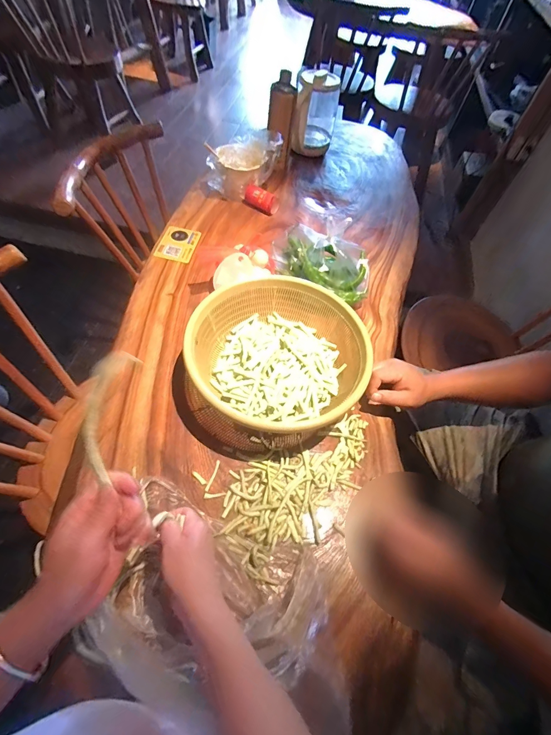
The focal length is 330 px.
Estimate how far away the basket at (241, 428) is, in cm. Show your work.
Endpoints: (183, 363), (373, 363)
Actual size ≈ 35.5 cm
Size in pixels = 373 − 183 = 190 px
Distance from the camera = focal length × actual size / size in pixels = 330 × 35.5 / 190 = 61.7 cm
